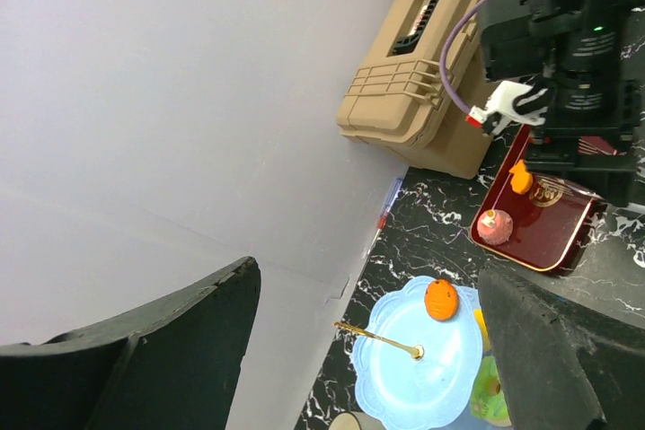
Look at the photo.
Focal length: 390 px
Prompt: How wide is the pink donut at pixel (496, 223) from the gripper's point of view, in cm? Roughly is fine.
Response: 5

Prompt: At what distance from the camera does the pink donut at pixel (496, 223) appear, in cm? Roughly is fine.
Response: 59

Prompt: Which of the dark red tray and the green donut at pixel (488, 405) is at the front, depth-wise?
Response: green donut

